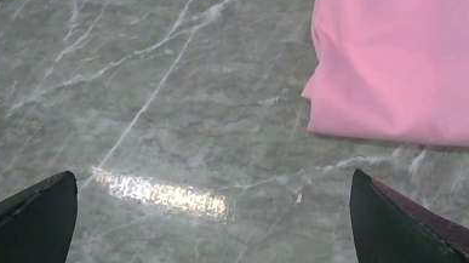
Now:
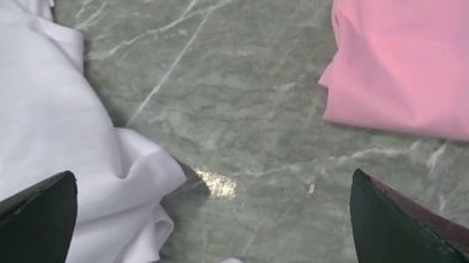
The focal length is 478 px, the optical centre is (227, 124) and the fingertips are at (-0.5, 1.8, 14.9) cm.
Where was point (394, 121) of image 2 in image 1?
[375, 130]
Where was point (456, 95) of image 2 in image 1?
[433, 102]
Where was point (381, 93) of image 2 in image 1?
[361, 103]
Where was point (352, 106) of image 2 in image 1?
[334, 116]
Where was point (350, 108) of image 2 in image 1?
[333, 118]
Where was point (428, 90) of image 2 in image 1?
[406, 98]
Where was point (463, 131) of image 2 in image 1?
[441, 136]
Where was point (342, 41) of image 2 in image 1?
[322, 55]
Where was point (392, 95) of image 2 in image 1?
[372, 104]
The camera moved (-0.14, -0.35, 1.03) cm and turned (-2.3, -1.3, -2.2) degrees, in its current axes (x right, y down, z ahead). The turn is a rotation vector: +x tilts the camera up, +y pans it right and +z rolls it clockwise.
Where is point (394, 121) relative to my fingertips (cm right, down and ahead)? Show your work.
In image 1: (375, 130)
Lens distortion: small
Corrected for the turn = (375, 130) rotated by (2.3, 1.3, 2.2) degrees = (387, 117)
Parallax in x = 387 − 394 = -7 px, too small to triangulate
Depth ≈ 33.8 cm
Right of the camera = (x − centre x) × depth ÷ focal length = (394 − 227) × 33.8 ÷ 478 = 11.8 cm
Down from the camera = (y − centre y) × depth ÷ focal length = (121 − 124) × 33.8 ÷ 478 = -0.2 cm
Offset = (right, down, depth) − fingertips = (11.8, -0.2, 33.8) − (-0.5, 1.8, 14.9) = (12.3, -2.0, 18.9) cm
Between the fingers? no
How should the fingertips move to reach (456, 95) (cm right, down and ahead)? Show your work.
In image 1: (433, 102)
Lens distortion: small
Corrected for the turn = (433, 102) rotated by (2.3, 1.3, 2.2) degrees = (448, 91)
Parallax in x = 448 − 456 = -8 px, too small to triangulate
Depth ≈ 32.6 cm
Right of the camera = (x − centre x) × depth ÷ focal length = (456 − 227) × 32.6 ÷ 478 = 15.6 cm
Down from the camera = (y − centre y) × depth ÷ focal length = (95 − 124) × 32.6 ÷ 478 = -2.0 cm
Offset = (right, down, depth) − fingertips = (15.6, -2.0, 32.6) − (-0.5, 1.8, 14.9) = (16.1, -3.8, 17.7) cm
Between the fingers? no
